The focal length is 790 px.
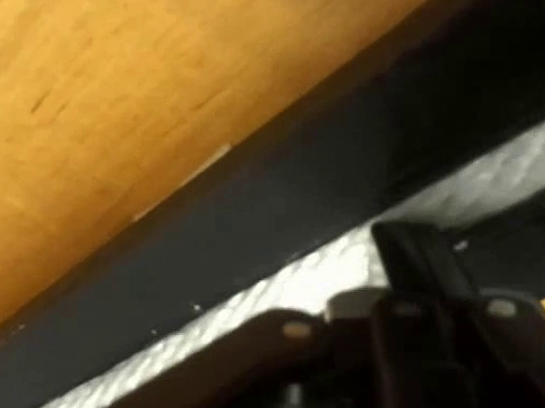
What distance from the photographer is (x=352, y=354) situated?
12.4cm

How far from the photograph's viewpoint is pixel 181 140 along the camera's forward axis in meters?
0.241

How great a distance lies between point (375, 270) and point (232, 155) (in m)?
0.045

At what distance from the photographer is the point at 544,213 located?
0.517 ft

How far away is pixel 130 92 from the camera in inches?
9.10

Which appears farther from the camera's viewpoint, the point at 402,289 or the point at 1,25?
the point at 1,25

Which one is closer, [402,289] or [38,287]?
[402,289]

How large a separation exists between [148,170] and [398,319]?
0.145m

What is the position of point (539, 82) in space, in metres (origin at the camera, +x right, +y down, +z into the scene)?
(0.047, -0.022, 0.139)

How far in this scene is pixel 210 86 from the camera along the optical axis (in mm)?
224

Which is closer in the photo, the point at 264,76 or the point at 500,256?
the point at 500,256

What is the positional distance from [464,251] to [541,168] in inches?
1.07

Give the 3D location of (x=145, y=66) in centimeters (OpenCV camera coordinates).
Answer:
(-3.6, -3.9, 22.4)

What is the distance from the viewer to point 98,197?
0.875 feet

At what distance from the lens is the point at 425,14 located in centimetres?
14.7

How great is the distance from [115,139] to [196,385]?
152 mm

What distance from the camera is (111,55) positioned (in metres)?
0.223

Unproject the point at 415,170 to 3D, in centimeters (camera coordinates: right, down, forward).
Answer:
(2.9, -0.7, 15.8)

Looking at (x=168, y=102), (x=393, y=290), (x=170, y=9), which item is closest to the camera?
(x=393, y=290)

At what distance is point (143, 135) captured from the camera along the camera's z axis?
0.243 metres

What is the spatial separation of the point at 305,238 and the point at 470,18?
6.5 cm

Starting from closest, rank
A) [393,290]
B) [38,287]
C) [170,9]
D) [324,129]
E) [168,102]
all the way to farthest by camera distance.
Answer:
[393,290], [324,129], [170,9], [168,102], [38,287]

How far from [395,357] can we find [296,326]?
0.057ft
